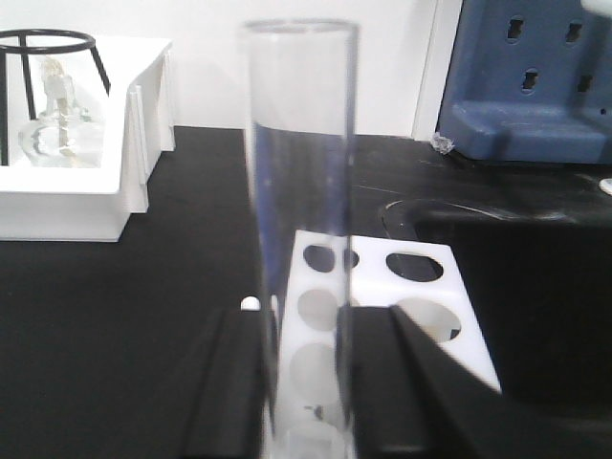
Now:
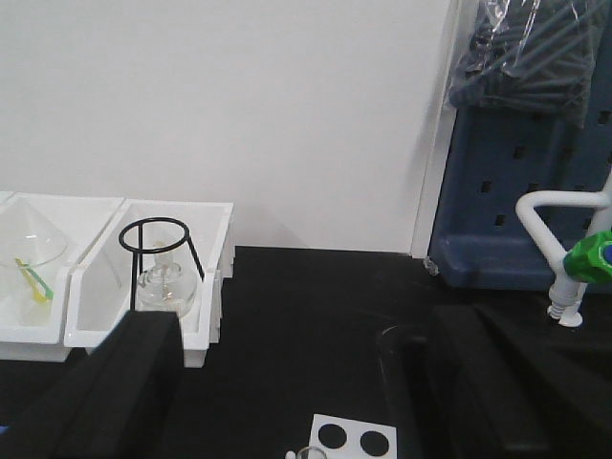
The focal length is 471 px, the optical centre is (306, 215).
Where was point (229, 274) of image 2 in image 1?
[169, 145]
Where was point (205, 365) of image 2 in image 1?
[122, 238]
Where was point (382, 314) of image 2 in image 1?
[384, 188]
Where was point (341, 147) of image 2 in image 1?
out of view
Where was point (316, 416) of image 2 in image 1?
[299, 233]
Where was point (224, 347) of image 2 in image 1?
[154, 219]
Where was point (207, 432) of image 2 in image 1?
[115, 317]
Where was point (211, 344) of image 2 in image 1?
[135, 214]
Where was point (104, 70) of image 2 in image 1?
out of view
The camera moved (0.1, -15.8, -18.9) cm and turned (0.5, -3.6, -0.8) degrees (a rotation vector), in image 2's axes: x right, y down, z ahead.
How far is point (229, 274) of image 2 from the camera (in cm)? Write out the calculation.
Match in image 1: (169, 145)
Lens distortion: small
Without the rotation = (169, 145) rotated by (-0.5, 3.6, 0.8) degrees = (202, 149)
Parallax in y = 149 − 274 = -125 px
Pixels from centre = 149 − 215 = -66 px
Depth = (focal length × move down − pixels from centre × move ahead) ÷ parallax = (471 × (-15.8) − (-66) × (-18.9)) ÷ (-125) = (-7441.8 − 1247.4) ÷ (-125) = -8689.2 ÷ (-125) = 69.5 cm
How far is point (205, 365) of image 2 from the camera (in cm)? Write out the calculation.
Match in image 1: (122, 238)
Lens distortion: small
Without the rotation = (122, 238) rotated by (-0.5, 3.6, 0.8) degrees = (155, 239)
Parallax in y = 239 − 365 = -126 px
Pixels from centre = 239 − 215 = 24 px
Depth = (focal length × move down − pixels from centre × move ahead) ÷ parallax = (471 × (-15.8) − 24 × (-18.9)) ÷ (-126) = (-7441.8 − (-453.6)) ÷ (-126) = -6988.2 ÷ (-126) = 55.5 cm
